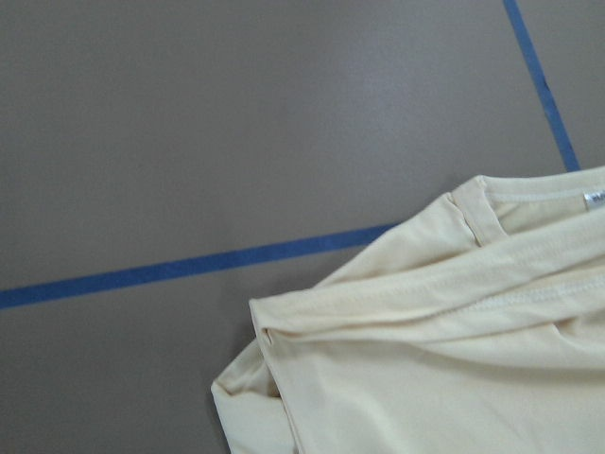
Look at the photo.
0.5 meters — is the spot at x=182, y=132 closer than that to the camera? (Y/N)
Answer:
Y
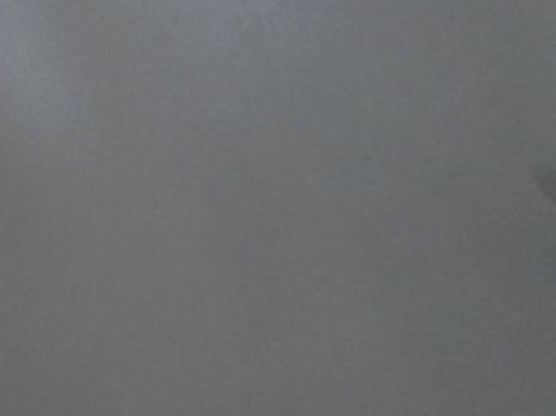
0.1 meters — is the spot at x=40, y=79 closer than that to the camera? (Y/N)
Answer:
N
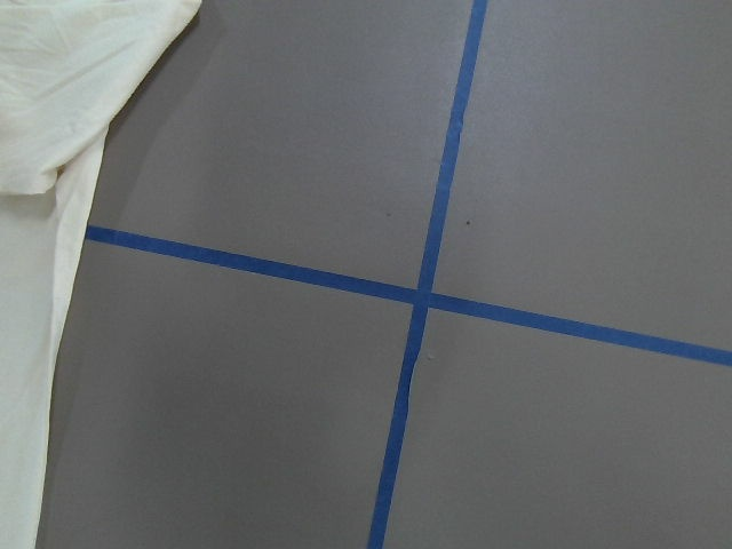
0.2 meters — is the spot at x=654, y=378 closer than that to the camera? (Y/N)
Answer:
N
